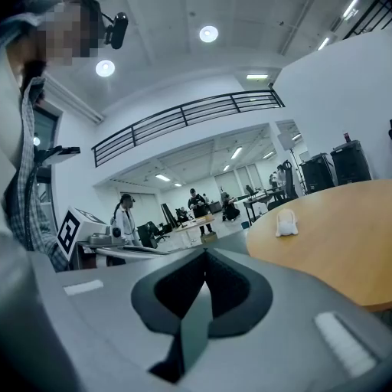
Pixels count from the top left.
Would you say the soap at pixel (x=286, y=223) or the spot at pixel (x=143, y=92) is farther from the camera?
spot at pixel (x=143, y=92)
Which is nearer in depth, the spot at pixel (x=260, y=239) or the spot at pixel (x=280, y=234)?
spot at pixel (x=280, y=234)
How much distance separates the camera from the spot at pixel (x=309, y=189) in centimeters? Just the number.
179
Need to know if the spot at pixel (x=274, y=121) is further from the camera than the spot at pixel (x=307, y=191).
Yes.
Camera-to-spot at pixel (x=129, y=130) range in centimeters? Just the number.
266
I want to know how far the spot at pixel (x=307, y=191) is from the soap at pixel (x=286, y=223). I need it in centimeters. Just the number.
256
